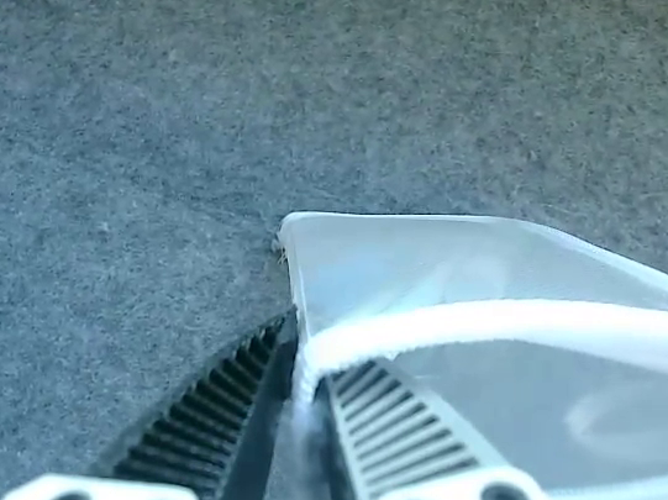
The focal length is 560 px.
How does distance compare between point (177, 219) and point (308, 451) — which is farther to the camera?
point (177, 219)

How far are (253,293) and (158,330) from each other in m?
0.052

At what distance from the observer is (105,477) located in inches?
3.19

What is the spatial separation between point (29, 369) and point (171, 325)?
0.241 ft

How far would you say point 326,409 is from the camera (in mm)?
109

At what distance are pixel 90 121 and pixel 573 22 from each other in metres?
0.295

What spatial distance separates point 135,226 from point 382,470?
0.250 metres

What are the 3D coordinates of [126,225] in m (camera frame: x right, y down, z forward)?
(-0.113, -0.013, 0.302)

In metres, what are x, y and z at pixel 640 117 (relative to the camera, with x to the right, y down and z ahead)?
(0.177, -0.076, 0.329)

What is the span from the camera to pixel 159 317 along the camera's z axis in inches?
11.38

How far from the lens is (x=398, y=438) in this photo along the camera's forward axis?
9.3 cm

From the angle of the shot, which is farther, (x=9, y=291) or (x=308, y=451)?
(x=9, y=291)

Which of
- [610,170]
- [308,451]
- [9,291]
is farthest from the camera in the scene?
[610,170]

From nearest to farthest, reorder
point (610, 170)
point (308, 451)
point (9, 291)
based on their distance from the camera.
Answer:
point (308, 451), point (9, 291), point (610, 170)

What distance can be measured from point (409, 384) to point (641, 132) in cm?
29.0

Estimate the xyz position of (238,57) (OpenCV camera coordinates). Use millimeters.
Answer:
(-57, -116, 333)

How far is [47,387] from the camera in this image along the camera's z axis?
278 mm

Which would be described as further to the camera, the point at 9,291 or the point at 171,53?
the point at 171,53

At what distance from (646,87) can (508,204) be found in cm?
11.5

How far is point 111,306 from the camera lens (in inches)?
11.42

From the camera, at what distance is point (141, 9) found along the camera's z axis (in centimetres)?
34.0

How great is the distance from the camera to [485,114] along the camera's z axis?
0.327 metres

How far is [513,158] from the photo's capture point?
0.320 m
